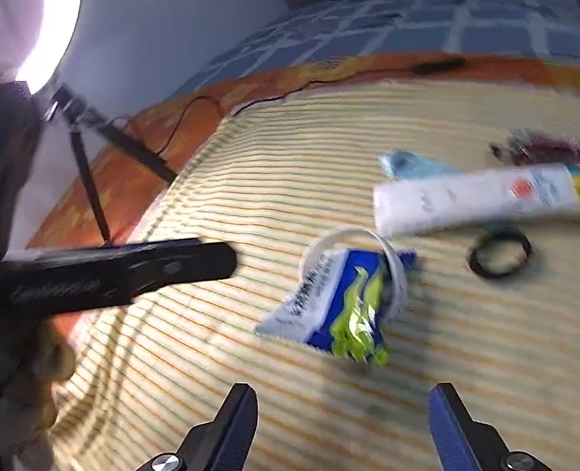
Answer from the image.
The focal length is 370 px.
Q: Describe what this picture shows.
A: A blue, white and green packet with a pale band around it lies on a striped cloth near a black ring and a white tube-like item, with open dark gripper jaws at the bottom, another dark device at the left and a lit lamp on a stand behind.
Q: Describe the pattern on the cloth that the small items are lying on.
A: The pale yellowish cloth has thin, wavy stripes running across it.
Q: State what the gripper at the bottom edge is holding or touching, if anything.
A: The gripper's jaws are open and do not appear to be holding anything.
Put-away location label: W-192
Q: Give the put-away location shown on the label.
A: The put-away location is W-192.
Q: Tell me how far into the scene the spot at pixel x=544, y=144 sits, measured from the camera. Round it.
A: 22 cm
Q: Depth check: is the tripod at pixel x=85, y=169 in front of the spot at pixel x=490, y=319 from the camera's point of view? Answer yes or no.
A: No
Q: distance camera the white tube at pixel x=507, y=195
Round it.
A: 20 cm
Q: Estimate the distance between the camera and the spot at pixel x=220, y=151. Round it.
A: 43 cm
